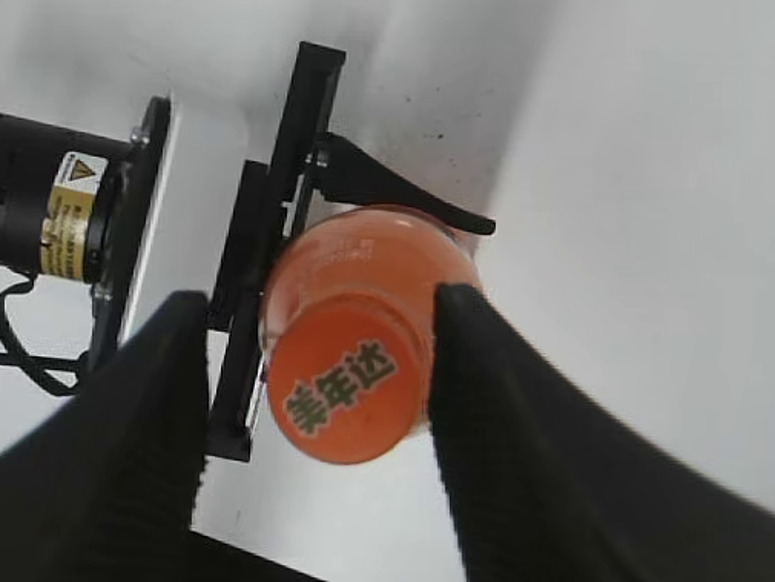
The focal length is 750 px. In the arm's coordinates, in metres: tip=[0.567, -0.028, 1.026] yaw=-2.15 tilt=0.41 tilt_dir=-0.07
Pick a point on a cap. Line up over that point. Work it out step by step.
Cap: at (344, 395)
Spot straight below the gripper: (336, 322)
Error right in the picture ≈ 0.001 m
Error up in the picture ≈ -0.012 m
Picture right, in the arm's axes = (cos(yaw), sin(yaw)) = (cos(-2.15), sin(-2.15)) = (-0.547, -0.837)
Picture up, in the arm's axes = (-sin(yaw), cos(yaw)) = (0.837, -0.547)
Move = error right · picture right + error up · picture up = 0.001 · (-0.547, -0.837) + (-0.012) · (0.837, -0.547) = (-0.011, 0.006) m
Goal = tip + move = (0.567, -0.028) + (-0.011, 0.006) = (0.556, -0.022) m
Distance to move = √((-0.011)² + 0.006²) = 0.013 m
Lined up before moving (within 0.02 m)? 0.013 < 0.02, so yes
